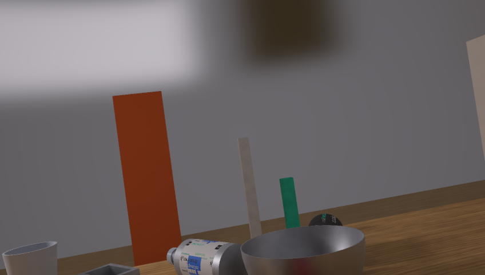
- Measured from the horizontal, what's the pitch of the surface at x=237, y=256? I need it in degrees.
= 90
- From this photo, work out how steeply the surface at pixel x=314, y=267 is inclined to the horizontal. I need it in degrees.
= 82
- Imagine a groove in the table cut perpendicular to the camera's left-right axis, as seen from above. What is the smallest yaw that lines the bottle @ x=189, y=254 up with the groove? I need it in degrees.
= 44
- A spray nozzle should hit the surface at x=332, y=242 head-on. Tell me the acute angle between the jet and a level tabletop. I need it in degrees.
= 12
